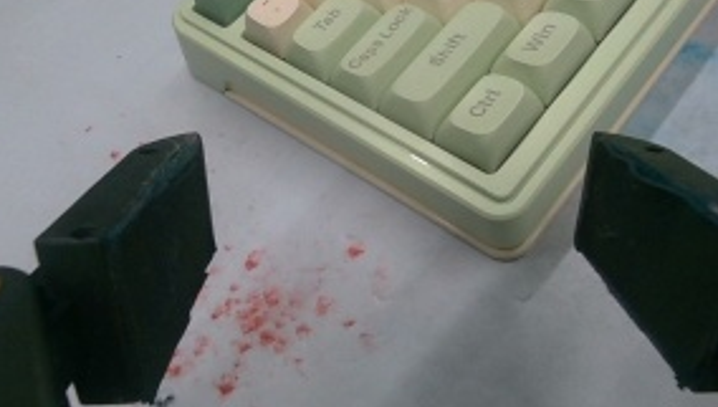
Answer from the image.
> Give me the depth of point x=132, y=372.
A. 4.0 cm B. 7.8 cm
B
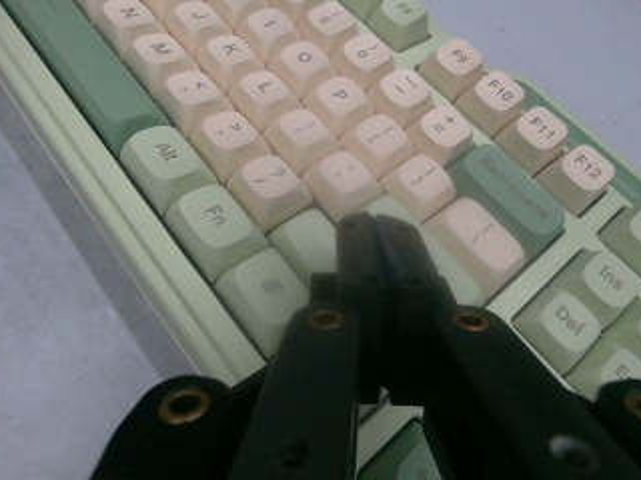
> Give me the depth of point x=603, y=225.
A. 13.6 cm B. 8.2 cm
A
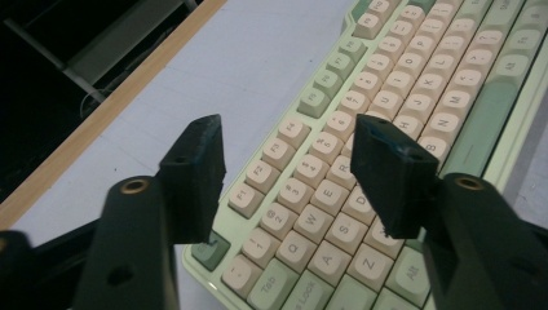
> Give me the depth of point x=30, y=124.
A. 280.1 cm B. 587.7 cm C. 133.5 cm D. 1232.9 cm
C
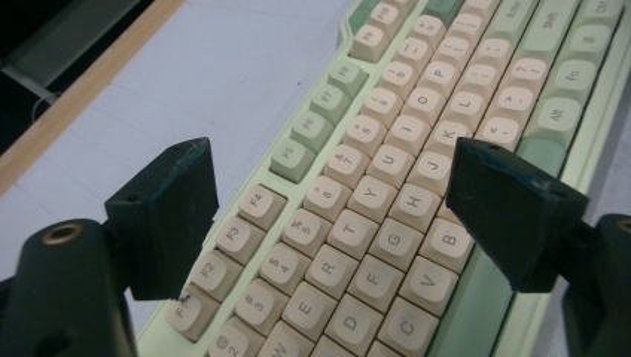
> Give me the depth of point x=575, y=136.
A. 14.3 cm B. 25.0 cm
A
